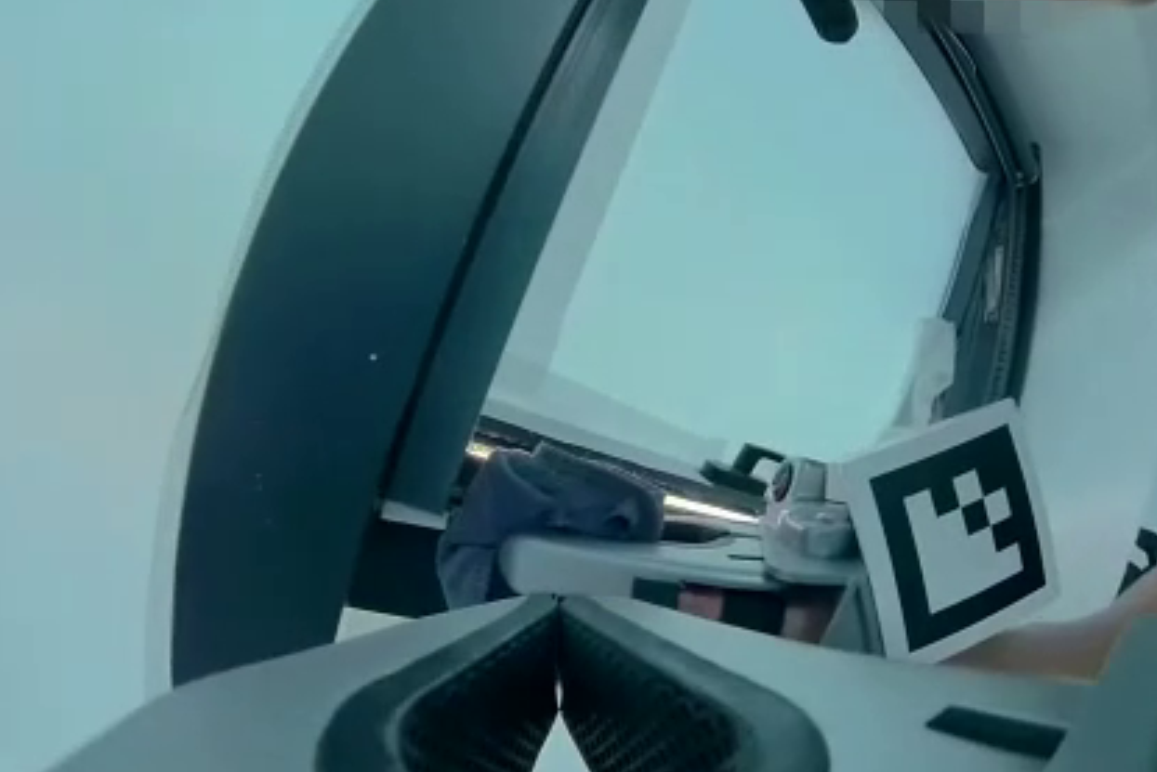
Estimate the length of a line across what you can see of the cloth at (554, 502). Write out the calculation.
Physical span ≈ 8.6 cm
Edge pixels: (438, 547), (631, 474)
Apparent span = sqrt((631 - 438)^2 + (547 - 474)^2) = 206 px
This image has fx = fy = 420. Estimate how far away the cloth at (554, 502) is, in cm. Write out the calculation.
Depth = focal length * physical span / apparent span = 420 * 8.6 / 206 = 17.5 cm
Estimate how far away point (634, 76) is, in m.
0.358
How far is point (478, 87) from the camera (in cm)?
15.0
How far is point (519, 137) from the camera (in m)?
0.169
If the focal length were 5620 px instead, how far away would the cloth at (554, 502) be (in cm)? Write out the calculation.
Depth = focal length * physical span / apparent span = 5620 * 8.6 / 206 = 234.6 cm
